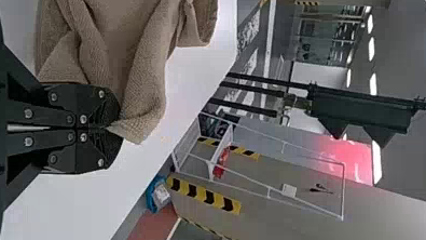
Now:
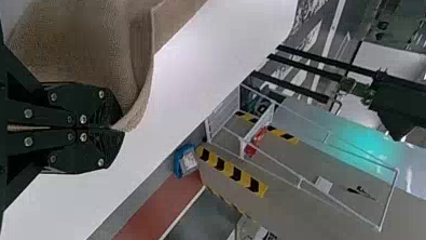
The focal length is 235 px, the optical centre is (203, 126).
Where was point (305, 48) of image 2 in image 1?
[248, 72]
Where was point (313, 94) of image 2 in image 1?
[263, 111]
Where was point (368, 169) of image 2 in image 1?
[322, 168]
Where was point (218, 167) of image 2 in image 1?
[191, 193]
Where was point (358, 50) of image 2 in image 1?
[292, 69]
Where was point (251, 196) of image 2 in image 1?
[227, 215]
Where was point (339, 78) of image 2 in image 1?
[282, 94]
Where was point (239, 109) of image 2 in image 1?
[201, 135]
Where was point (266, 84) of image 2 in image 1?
[221, 108]
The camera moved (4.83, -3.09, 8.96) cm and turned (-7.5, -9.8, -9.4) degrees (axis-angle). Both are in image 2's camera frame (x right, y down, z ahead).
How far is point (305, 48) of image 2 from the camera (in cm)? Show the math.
In image 1: (248, 72)
Lens distortion: small
With the camera's turn undone = (248, 72) rotated by (7.5, 9.8, 9.4) degrees = (306, 47)
Disparity in x = 306 - 305 = 1 px, too small to triangulate
Depth ≈ 390.3 cm
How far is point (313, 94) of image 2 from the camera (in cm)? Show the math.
In image 1: (263, 111)
Lens distortion: small
With the camera's turn undone = (263, 111) rotated by (7.5, 9.8, 9.4) degrees = (314, 92)
Disparity in y = 92 - 94 = -2 px, too small to triangulate
Depth ≈ 201.7 cm
